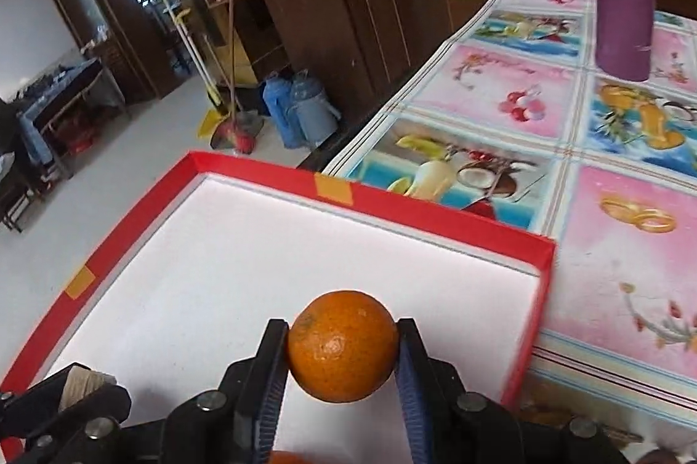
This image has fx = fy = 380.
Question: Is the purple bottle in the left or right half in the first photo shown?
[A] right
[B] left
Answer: [A] right

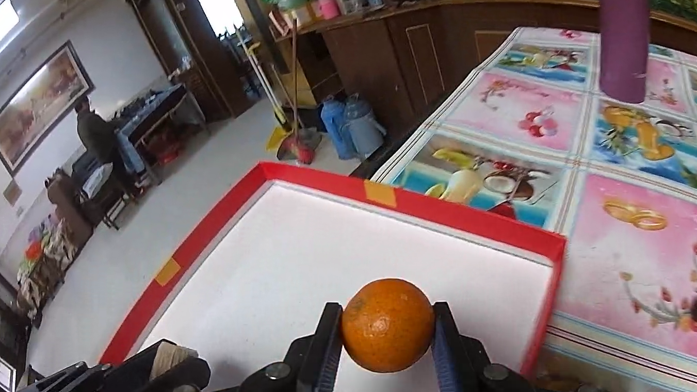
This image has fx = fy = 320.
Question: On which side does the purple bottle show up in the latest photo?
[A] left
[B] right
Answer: [B] right

